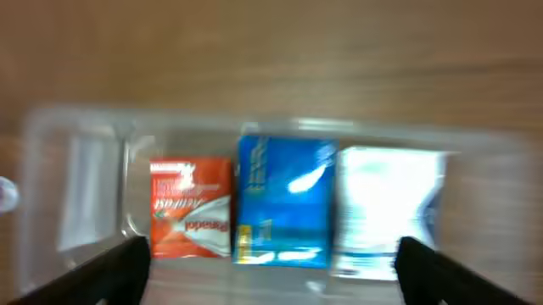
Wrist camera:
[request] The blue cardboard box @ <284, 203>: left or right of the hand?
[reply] right
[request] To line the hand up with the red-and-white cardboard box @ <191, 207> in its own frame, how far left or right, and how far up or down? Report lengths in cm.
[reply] left 6.6 centimeters, down 6.9 centimeters
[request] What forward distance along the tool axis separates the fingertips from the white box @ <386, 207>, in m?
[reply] ~0.111 meters
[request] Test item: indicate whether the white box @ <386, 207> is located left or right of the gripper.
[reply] right
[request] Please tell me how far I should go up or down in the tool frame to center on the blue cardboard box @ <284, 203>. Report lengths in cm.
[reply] down 6.5 centimeters
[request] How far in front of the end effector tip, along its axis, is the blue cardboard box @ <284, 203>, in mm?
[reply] ~121 millimeters
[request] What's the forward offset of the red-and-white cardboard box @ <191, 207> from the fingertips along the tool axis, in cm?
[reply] ~11.9 centimeters
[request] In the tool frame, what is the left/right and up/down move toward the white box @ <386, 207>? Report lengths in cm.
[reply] right 9.4 centimeters, down 6.2 centimeters
